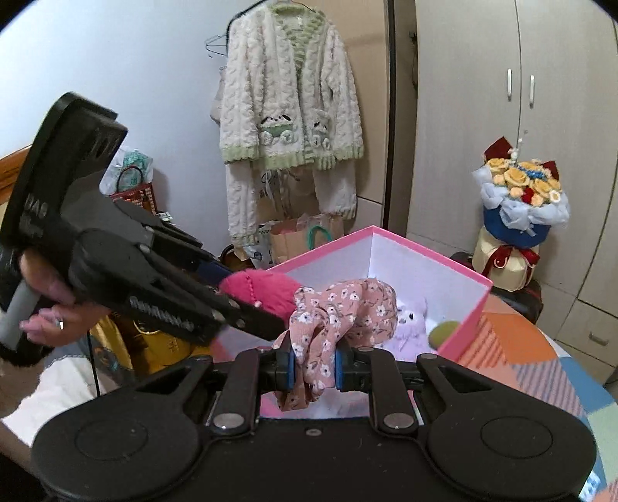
How far is the surface at (430, 321) from me, looking through this camera?
Answer: That's 395mm.
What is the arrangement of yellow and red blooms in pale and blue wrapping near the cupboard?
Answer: It is a bouquet of flowers.
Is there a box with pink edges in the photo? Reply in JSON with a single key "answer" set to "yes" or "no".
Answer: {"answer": "yes"}
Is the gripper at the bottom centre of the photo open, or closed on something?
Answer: Closed on something
camera to the spot at (262, 295) distance pls
Answer: Roughly 200mm from the viewpoint.
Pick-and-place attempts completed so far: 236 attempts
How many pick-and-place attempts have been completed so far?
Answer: So far, 236 attempts have been completed.
